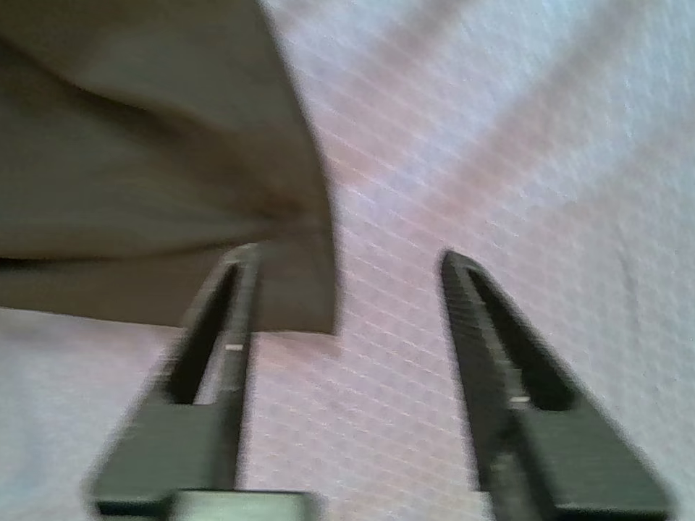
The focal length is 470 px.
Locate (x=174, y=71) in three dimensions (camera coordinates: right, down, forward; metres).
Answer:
(-0.064, -0.070, 0.167)

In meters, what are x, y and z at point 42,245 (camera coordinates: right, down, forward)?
(-0.119, -0.006, 0.172)

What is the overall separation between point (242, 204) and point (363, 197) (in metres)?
0.046

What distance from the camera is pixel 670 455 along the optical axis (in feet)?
0.642

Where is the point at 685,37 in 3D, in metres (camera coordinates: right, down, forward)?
(0.120, -0.080, 0.174)

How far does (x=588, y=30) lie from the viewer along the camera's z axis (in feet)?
0.571

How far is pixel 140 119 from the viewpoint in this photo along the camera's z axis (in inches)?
6.84

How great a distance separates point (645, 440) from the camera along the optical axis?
0.647ft

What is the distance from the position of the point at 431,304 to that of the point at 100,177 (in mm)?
141

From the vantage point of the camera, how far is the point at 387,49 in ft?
0.558

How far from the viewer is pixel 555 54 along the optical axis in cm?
17.5

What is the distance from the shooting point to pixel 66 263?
0.182 meters

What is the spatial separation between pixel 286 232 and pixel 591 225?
119 mm

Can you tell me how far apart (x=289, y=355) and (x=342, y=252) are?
4.8cm

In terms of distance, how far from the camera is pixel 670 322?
0.190 metres

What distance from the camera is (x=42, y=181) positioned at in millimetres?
176

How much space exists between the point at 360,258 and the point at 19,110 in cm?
14.6

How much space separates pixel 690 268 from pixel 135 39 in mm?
226
